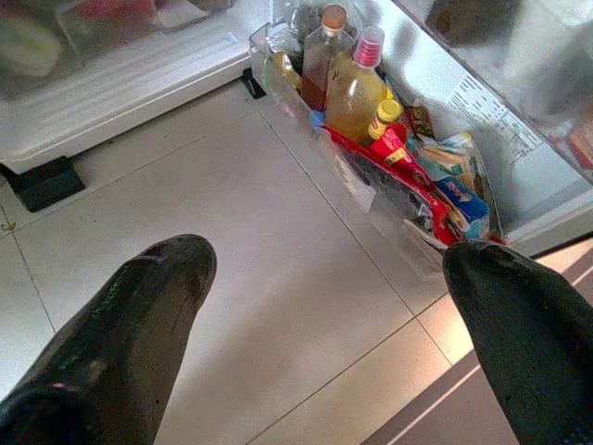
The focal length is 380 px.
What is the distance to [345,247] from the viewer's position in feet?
2.482

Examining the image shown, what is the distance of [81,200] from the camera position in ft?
2.445

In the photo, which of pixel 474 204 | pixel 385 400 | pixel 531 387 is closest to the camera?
pixel 531 387

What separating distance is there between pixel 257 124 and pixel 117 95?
11.15 inches

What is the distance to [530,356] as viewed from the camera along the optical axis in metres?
0.069

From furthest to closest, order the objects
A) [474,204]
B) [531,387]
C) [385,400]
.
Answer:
1. [385,400]
2. [474,204]
3. [531,387]

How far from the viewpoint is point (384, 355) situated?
692mm

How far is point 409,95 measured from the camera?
0.558 metres

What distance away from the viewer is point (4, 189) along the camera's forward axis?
2.439 ft

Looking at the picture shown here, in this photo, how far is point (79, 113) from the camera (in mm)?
716

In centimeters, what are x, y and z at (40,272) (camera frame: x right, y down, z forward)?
(-48.9, 10.2, 70.7)

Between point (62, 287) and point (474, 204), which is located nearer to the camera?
point (474, 204)

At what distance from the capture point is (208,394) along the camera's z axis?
0.661 metres

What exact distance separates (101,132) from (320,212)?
0.477m

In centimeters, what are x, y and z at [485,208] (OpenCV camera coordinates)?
(23.4, -1.3, 46.6)

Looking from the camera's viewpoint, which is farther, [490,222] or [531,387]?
[490,222]

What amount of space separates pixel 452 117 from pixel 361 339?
42.2cm

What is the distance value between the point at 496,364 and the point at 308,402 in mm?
653

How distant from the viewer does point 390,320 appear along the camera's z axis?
2.338ft

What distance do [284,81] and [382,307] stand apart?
462mm

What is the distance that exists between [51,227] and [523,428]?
84.4 cm

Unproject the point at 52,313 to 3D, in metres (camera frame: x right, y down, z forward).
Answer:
(-0.451, 0.176, 0.685)

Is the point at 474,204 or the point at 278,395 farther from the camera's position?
the point at 278,395
